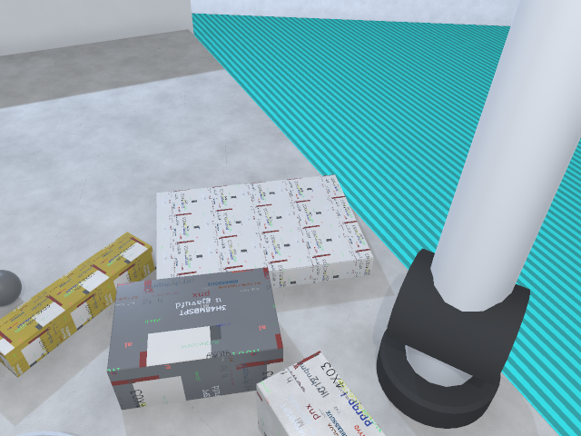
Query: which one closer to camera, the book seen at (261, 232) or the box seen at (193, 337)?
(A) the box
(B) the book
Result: A
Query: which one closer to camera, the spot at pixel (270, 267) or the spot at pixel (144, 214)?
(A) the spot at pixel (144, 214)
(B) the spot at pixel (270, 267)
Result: B
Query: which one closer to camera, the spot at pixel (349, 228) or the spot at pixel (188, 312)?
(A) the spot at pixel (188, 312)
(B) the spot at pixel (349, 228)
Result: A
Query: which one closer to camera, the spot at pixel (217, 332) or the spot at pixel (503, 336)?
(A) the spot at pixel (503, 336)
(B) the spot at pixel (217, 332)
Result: A
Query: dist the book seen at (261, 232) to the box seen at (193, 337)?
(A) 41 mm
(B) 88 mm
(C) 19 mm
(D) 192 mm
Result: D
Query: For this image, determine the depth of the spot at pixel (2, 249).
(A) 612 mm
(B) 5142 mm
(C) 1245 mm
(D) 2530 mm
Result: A
